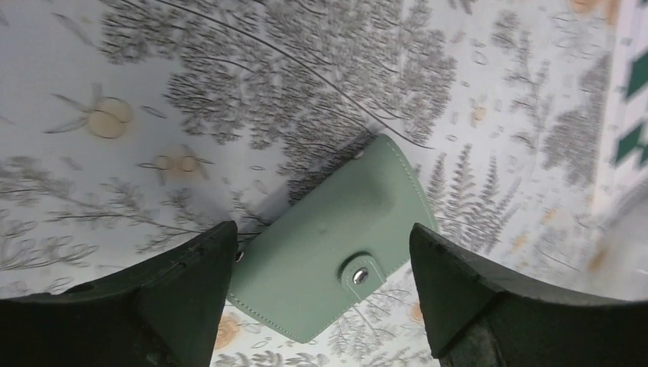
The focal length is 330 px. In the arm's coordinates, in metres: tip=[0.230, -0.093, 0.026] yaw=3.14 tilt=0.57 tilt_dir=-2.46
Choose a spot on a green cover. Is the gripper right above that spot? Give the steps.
Green cover: pixel (341, 233)
Going straight down, the gripper lands at: (320, 228)
Error right in the image ~ 0.009 m
Error up in the image ~ -0.004 m
Image right, in the arm's axes = (cos(yaw), sin(yaw)) = (cos(3.14), sin(3.14)) = (-1.000, 0.002)
Image up, in the arm's axes = (-sin(yaw), cos(yaw)) = (-0.002, -1.000)
Move = error right * image right + error up * image up = 0.009 * (-1.000, 0.002) + (-0.004) * (-0.002, -1.000) = (-0.009, 0.004) m
Target = tip + move = (0.230, -0.093) + (-0.009, 0.004) = (0.221, -0.089) m
Distance to move = sqrt((-0.009)**2 + 0.004**2) = 0.010 m
Lined up (within 0.02 m)? 0.010 < 0.02, so yes
